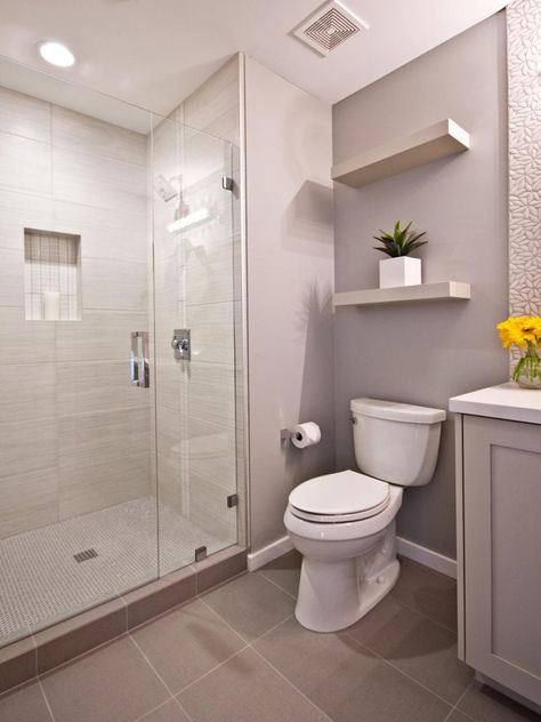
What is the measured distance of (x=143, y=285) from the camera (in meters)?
1.82

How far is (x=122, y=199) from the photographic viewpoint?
180 centimetres

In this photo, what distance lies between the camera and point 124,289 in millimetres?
1799

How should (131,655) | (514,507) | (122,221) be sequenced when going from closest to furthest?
(514,507) < (131,655) < (122,221)

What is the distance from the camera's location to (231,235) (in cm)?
196

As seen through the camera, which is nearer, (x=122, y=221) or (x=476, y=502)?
(x=476, y=502)

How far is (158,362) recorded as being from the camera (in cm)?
186

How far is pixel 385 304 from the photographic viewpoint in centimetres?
203

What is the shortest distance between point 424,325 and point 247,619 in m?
1.47

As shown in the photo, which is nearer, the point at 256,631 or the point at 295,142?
the point at 256,631

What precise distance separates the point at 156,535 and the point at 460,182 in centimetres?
206

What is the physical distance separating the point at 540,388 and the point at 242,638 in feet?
4.61

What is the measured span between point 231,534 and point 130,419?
74 cm

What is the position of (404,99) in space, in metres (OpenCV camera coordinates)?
(0.64, -1.25, 1.96)

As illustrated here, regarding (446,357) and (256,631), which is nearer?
(256,631)

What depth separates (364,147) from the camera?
214cm

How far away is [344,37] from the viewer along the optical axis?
1746 millimetres

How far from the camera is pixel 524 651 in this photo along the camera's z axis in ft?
3.70

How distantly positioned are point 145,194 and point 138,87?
0.73 meters

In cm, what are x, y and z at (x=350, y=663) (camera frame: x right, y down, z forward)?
(27, 102, 138)

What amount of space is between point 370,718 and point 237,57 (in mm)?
2550

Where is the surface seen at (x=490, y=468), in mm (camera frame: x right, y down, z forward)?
(627, 308, 1163)

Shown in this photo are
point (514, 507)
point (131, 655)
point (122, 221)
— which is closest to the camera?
point (514, 507)
